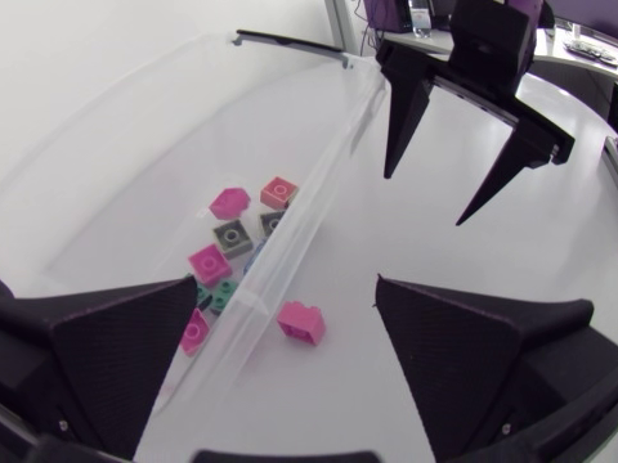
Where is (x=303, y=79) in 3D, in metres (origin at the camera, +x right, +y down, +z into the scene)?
(-0.011, -0.435, 0.755)

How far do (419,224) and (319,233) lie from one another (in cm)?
11.0

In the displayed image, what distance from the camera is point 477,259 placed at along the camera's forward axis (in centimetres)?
25.5

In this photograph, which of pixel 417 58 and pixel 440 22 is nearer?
pixel 417 58

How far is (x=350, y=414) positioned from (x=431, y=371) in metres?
0.153

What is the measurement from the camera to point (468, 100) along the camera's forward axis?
173mm

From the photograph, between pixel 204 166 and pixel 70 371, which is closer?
pixel 70 371

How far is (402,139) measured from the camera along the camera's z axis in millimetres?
197

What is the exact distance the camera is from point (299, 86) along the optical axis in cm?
70.5

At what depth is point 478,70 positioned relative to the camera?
0.147m

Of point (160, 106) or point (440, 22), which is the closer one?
point (160, 106)

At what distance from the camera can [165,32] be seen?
500mm

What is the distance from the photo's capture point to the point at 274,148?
0.485m

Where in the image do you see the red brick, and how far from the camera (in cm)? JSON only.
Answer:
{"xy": [300, 323], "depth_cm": 21.9}

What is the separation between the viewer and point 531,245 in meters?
0.245

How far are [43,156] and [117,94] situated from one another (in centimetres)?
20.3

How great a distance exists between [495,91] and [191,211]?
399mm

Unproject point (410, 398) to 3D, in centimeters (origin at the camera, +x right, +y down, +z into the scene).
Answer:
(7.8, 12.6, 18.6)
